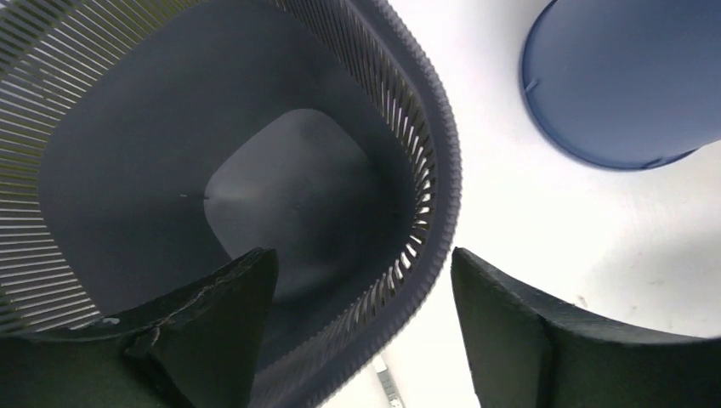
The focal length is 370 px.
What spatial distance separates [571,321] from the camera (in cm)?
7.6

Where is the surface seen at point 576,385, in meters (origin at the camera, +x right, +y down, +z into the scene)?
(0.035, 0.029, 0.061)

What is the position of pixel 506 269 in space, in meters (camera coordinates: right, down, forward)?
(0.169, 0.071, 0.452)

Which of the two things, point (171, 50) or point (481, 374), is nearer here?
point (481, 374)

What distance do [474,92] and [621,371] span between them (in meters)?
0.459

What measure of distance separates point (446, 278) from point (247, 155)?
278 millimetres

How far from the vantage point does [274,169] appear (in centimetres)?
42.8

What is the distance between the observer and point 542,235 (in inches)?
17.70

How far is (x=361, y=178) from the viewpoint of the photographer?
42.1cm

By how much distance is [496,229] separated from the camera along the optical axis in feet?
1.494

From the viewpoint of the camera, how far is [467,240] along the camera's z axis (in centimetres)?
45.8

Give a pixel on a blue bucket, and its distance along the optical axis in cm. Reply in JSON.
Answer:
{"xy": [629, 76], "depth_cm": 30.9}

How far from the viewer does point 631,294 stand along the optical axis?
1.432 ft

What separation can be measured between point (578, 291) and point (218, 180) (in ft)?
1.445

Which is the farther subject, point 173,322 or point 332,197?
point 332,197

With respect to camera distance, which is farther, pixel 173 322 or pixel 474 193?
pixel 474 193

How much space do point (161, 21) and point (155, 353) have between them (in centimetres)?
24.8

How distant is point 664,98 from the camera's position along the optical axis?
300mm
